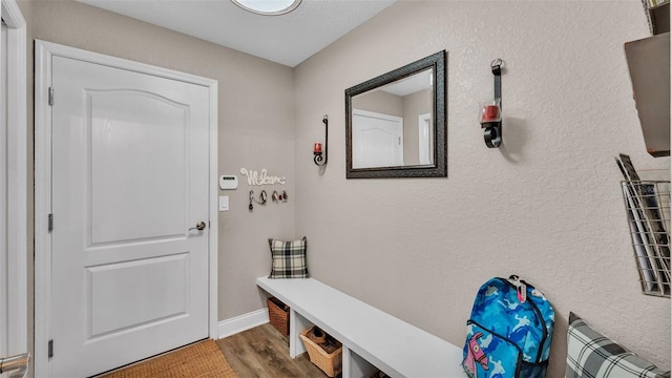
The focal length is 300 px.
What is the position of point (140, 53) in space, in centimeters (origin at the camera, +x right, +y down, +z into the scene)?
(-133, -93, 202)

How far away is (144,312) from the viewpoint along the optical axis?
2.04 meters

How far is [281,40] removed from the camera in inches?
88.8

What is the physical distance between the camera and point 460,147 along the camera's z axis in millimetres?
1516

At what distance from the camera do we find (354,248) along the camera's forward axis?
215 cm

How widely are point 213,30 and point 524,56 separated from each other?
1982 mm

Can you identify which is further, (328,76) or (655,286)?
(328,76)

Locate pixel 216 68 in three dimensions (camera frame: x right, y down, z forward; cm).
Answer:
(-94, -95, 233)

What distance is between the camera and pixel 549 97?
3.95ft

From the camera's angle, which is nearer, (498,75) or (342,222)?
(498,75)

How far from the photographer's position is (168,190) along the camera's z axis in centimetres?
211

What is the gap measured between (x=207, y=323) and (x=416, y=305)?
1.62 m

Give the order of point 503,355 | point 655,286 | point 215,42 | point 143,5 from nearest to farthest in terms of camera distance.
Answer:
point 655,286
point 503,355
point 143,5
point 215,42

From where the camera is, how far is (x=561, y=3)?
1168 millimetres

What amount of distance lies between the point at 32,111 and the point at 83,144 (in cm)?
27

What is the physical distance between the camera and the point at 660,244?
0.81 meters

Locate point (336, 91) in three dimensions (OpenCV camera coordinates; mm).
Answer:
(4, -743, 2264)

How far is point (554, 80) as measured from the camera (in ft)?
3.90

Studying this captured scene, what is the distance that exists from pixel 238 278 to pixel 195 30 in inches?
76.0

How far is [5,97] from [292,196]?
1860 mm

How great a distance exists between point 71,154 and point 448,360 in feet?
7.89

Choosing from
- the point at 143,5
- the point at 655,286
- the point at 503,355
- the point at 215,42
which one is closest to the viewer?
the point at 655,286
